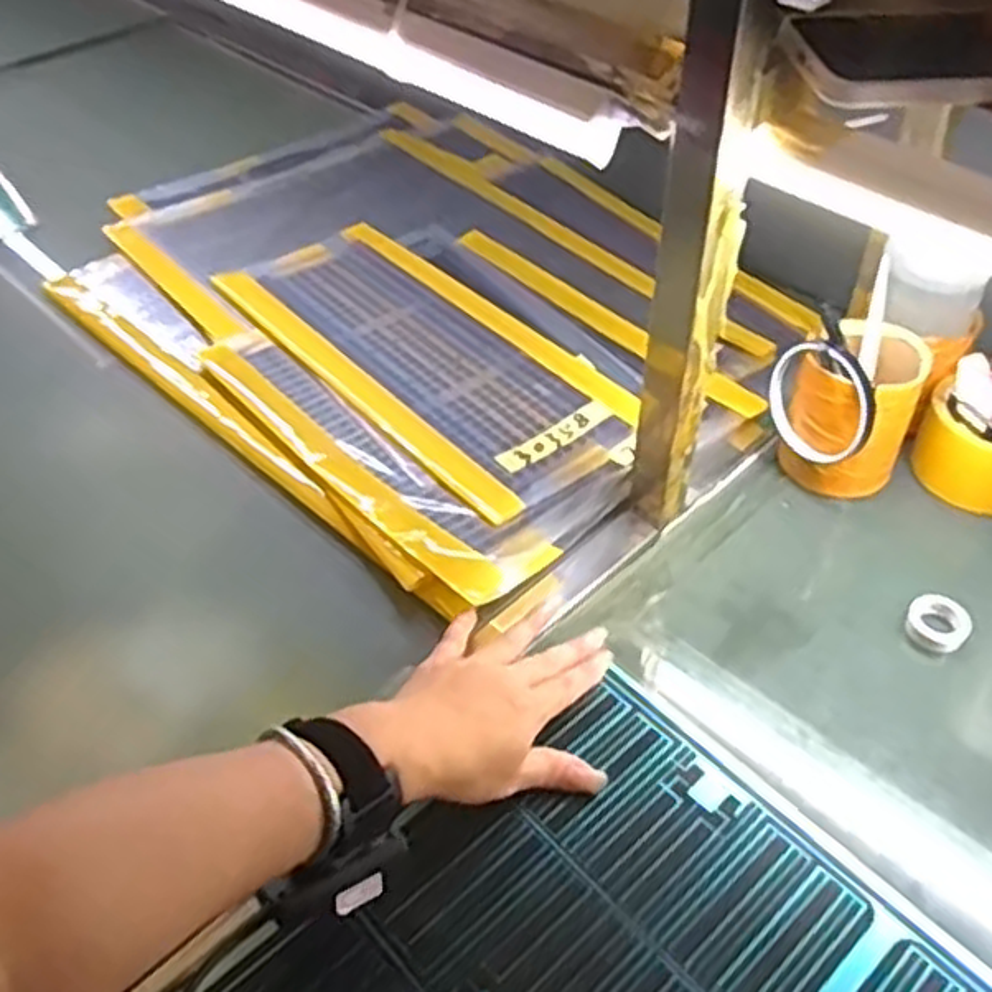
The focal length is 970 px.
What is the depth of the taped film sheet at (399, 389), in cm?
80.7
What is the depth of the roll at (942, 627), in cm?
61.9
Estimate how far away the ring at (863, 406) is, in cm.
66.4
